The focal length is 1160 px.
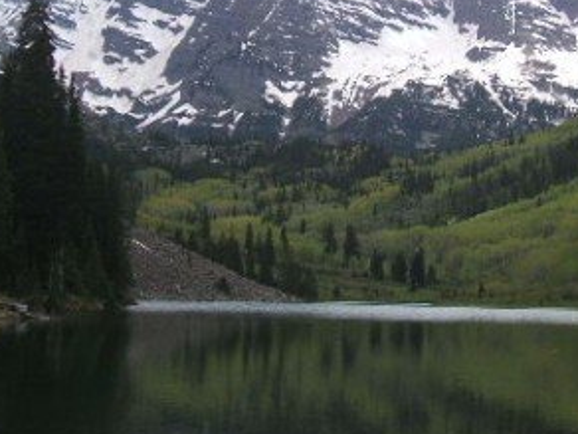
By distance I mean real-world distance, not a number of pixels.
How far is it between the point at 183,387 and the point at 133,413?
12.9 metres

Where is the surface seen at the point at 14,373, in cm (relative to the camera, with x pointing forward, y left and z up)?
(7582, 1741, -998)

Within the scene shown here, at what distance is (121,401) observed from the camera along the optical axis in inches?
2580

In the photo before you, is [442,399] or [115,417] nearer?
[115,417]

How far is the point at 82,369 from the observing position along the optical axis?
3183 inches

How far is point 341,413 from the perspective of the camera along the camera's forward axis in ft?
208

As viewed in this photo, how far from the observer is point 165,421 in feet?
191

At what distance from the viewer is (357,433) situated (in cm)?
5611

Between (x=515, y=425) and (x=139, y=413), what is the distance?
19.4 meters

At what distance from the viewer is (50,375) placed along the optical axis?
76033 millimetres

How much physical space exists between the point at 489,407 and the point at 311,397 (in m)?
11.0

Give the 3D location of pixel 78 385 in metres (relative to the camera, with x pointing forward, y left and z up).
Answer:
(71.32, 12.64, -10.14)

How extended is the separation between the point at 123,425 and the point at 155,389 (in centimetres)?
1534

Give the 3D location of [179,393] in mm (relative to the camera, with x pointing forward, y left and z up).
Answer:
(70481, 6536, -10564)

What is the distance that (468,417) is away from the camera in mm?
62153

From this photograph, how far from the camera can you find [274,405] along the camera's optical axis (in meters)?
66.2

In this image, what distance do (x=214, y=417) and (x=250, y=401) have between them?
7.28 metres

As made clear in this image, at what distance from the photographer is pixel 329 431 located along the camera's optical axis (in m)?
56.8

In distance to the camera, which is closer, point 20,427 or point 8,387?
point 20,427

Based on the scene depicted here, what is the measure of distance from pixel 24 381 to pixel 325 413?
65.0ft
